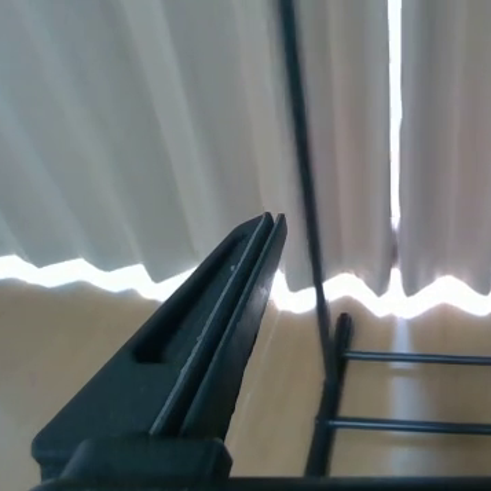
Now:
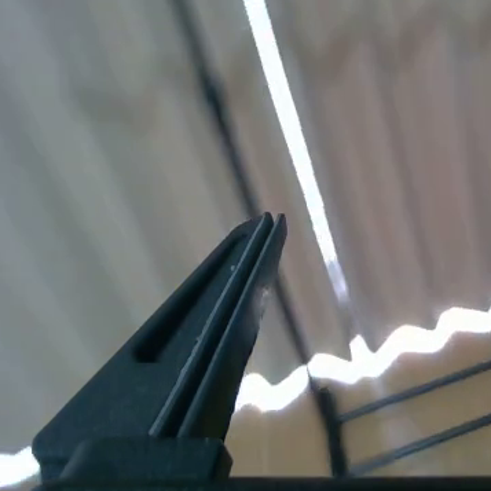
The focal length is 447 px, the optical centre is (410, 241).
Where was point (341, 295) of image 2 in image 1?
[394, 222]
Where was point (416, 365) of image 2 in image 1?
[453, 321]
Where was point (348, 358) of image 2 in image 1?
[380, 291]
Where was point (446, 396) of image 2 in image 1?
[471, 377]
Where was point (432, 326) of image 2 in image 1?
[485, 291]
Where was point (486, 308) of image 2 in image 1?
out of view
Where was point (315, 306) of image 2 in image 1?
[362, 223]
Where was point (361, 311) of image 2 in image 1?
[408, 247]
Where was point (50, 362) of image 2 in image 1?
[81, 190]
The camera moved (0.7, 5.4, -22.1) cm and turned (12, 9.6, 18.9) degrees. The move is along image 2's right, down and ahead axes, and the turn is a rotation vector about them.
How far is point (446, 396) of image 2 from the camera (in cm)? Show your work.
In image 1: (471, 377)
Lens distortion: small
Corrected for the turn = (471, 377) rotated by (-12, -9.6, -18.9) degrees = (458, 465)
Disparity in y = 465 − 396 = 69 px
Pixels from centre = 465 − 241 = 224 px
Depth = (focal length × move down − pixels from centre × move ahead) ÷ disparity = (447 × 5.4 − 224 × (-22.1)) ÷ 69 = (2413.8 − (-4950.4)) ÷ 69 = 7364.2 ÷ 69 = 106.7 cm
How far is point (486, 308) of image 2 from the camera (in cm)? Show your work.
In image 1: out of view, so can't triangulate
Depth ≈ 130.2 cm
